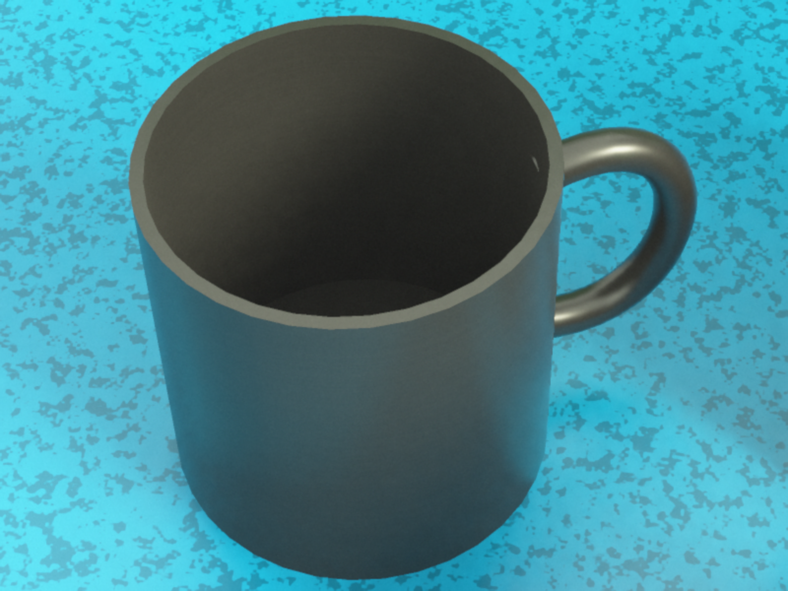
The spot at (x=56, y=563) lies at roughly 0.434 meters from the camera.
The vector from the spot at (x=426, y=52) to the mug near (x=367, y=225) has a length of 0.062 meters.
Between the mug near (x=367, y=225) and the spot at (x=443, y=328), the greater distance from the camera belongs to the mug near (x=367, y=225).
